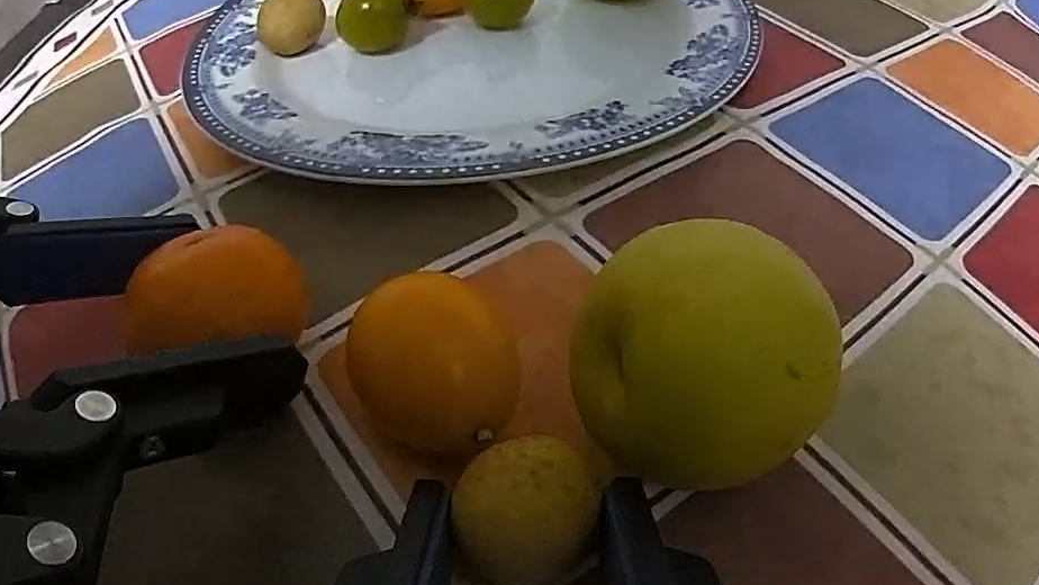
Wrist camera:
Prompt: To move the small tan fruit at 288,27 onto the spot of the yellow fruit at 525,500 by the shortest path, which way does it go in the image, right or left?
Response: Right.

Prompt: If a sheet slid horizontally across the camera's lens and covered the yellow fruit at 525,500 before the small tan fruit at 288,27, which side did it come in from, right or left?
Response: Right.

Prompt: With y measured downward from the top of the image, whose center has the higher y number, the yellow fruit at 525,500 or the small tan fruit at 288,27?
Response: The yellow fruit.

